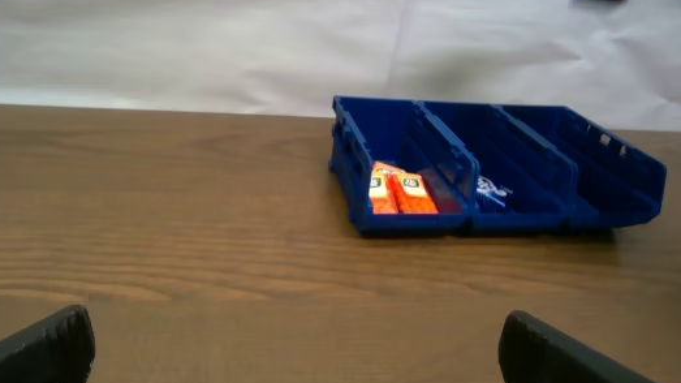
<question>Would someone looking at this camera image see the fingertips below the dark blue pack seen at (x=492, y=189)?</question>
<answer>Yes.</answer>
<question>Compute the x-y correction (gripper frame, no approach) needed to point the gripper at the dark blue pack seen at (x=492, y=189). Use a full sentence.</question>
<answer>The alignment correction needed for the dark blue pack seen at (x=492, y=189) in the tool frame is 19.3 centimeters to the right and 13.2 centimeters down.</answer>
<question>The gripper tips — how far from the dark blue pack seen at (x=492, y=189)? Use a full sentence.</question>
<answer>The dark blue pack seen at (x=492, y=189) sits 40.6 centimeters from the gripper's fingertips.</answer>
